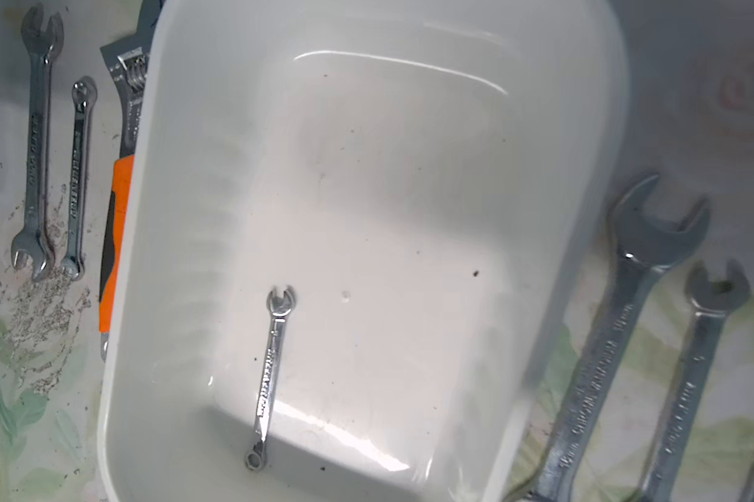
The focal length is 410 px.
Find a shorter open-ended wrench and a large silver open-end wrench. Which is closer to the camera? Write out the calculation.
Shorter open-ended wrench: at (278, 303), depth ≈ 22.2 cm
Large silver open-end wrench: at (649, 247), depth ≈ 17.5 cm
Comparison: 17.5 < 22.2
Closer: large silver open-end wrench
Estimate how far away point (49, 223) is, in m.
0.267
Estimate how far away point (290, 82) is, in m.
0.210
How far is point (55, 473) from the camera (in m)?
0.287
